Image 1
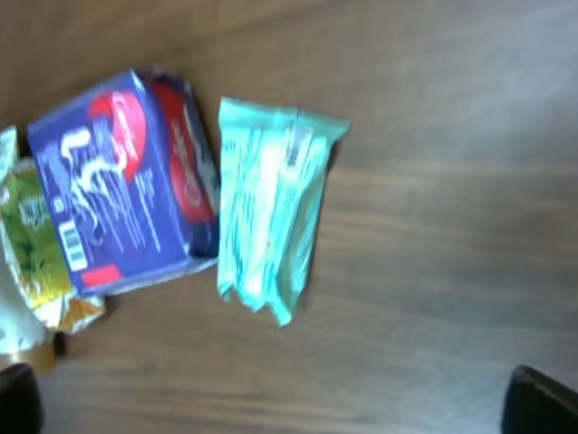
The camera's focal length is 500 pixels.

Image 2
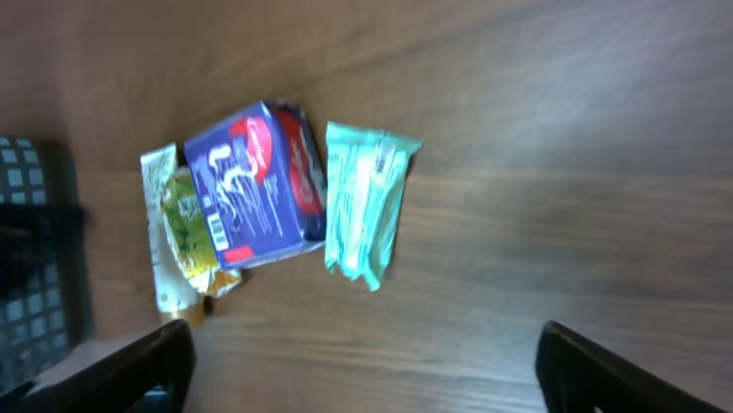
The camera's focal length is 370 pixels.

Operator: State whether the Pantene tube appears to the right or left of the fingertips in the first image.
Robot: left
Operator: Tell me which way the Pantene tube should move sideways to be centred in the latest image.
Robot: right
